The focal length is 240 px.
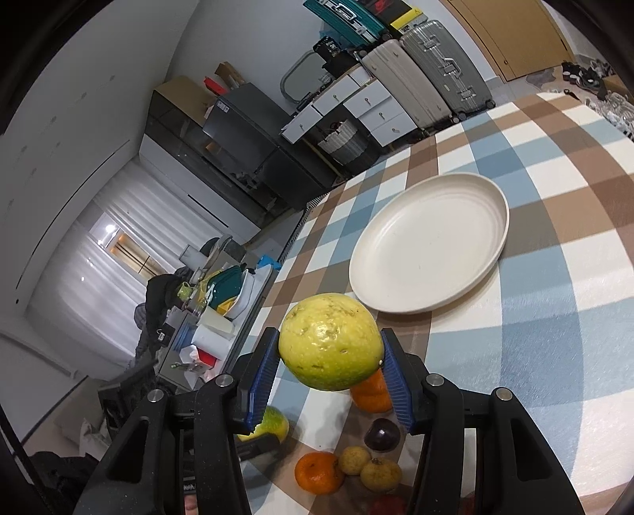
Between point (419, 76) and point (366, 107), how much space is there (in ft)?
1.607

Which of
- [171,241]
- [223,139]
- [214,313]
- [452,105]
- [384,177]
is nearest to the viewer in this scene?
[384,177]

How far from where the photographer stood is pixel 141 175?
2682 millimetres

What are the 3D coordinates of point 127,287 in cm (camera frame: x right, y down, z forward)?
(-281.6, 18.1, 255.1)

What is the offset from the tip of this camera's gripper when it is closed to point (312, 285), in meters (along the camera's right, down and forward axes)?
(-0.027, -0.018, 0.272)

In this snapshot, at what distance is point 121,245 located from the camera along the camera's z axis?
3153 millimetres

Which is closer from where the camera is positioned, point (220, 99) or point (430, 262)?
point (430, 262)

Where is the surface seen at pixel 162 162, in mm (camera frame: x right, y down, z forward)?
(-2338, -1573, 2563)

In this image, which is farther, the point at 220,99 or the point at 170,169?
the point at 170,169

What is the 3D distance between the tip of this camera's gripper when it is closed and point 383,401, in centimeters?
7.7

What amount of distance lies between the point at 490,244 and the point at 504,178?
112 mm

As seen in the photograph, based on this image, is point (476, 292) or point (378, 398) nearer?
point (378, 398)

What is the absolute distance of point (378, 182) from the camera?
1.532 feet

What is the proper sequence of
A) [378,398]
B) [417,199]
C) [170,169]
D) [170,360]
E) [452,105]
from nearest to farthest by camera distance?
[378,398] < [417,199] < [170,360] < [452,105] < [170,169]

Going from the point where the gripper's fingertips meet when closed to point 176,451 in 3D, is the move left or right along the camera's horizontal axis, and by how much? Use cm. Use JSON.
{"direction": "left", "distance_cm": 4.8}

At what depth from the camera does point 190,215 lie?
3250mm

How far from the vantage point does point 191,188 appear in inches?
114.32

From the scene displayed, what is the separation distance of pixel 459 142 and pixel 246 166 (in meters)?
2.378

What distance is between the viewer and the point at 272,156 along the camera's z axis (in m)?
2.077

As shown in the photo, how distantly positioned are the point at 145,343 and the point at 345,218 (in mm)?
2174

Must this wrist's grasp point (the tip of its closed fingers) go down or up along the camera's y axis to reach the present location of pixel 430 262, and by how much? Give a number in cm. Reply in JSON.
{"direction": "up", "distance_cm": 4.9}

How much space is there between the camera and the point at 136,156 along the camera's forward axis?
8.525 feet

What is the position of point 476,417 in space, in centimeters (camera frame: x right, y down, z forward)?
(5.0, 4.8, 6.0)

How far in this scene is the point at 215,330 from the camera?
0.740 metres

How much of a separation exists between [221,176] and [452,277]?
9.982ft

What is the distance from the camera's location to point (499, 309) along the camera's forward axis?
157 millimetres

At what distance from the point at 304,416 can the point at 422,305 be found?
0.566ft
